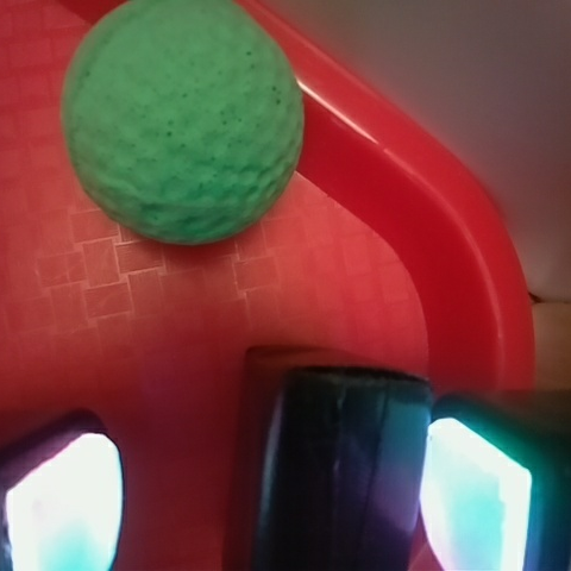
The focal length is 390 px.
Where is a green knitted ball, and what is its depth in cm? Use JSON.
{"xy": [183, 118], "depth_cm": 5.1}
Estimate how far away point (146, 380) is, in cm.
8.7
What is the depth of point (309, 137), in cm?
8.3
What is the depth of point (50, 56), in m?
0.082
